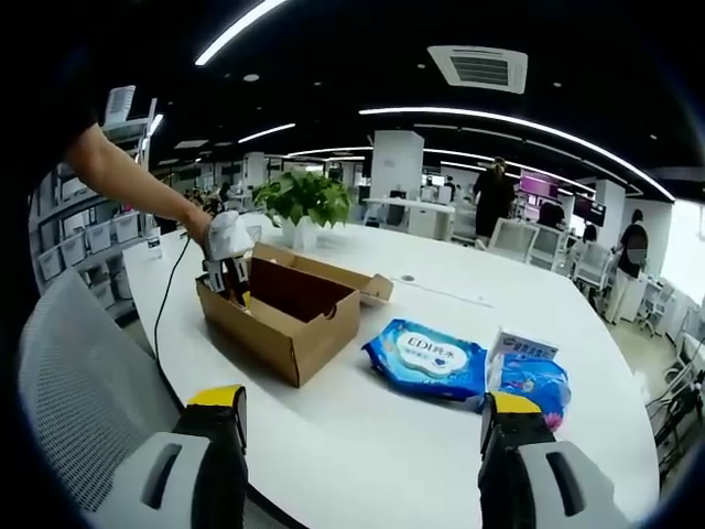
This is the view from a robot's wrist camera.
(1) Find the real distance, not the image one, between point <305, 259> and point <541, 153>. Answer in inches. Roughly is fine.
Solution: Roughly 263 in in a straight line.
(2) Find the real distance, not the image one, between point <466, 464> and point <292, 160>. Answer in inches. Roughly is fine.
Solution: Roughly 255 in in a straight line.
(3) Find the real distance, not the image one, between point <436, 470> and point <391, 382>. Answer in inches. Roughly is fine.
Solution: Roughly 6 in in a straight line.
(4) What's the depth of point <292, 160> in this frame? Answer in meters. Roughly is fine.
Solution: 5.31 m or so.
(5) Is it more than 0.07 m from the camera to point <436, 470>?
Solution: yes
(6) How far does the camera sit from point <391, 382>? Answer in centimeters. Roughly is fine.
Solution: It's 30 cm away.
